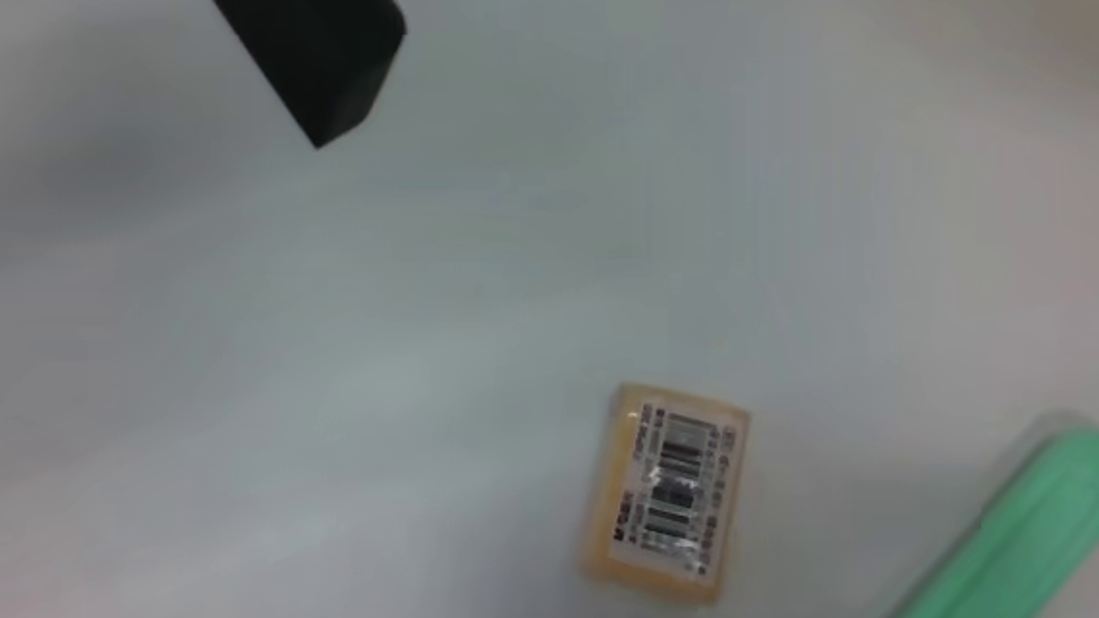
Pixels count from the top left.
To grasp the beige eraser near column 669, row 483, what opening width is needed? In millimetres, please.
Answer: 22 mm
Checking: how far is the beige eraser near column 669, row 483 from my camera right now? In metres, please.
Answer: 0.190 m
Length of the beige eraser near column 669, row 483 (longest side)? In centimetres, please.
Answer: 3.2 cm
